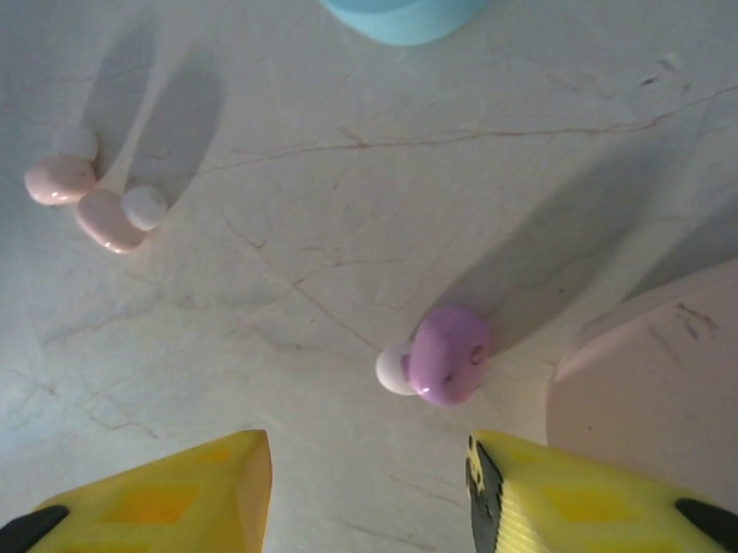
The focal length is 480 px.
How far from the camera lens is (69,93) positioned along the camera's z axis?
149 millimetres

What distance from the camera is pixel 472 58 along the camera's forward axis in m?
0.10

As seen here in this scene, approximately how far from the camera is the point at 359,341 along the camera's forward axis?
4.68 inches

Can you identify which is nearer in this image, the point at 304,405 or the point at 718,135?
the point at 718,135

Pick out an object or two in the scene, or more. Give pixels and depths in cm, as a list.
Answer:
- table (343,227): 11.7 cm

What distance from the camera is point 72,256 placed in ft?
0.52

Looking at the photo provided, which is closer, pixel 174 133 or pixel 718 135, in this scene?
pixel 718 135

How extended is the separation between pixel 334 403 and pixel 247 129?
0.08m

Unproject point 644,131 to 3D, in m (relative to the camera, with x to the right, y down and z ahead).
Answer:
(0.052, -0.027, 0.090)

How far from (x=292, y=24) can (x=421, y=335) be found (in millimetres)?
82

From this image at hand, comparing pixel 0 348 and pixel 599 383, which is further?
pixel 0 348

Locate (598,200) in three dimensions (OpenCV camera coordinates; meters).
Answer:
(0.046, -0.015, 0.094)

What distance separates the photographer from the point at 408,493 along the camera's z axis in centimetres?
11.9

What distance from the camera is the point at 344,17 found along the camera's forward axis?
8.9cm

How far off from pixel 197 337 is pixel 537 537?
11.0cm

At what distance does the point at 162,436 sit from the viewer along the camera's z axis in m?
0.15

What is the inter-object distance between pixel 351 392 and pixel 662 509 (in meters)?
0.07

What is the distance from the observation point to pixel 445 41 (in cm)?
10.2
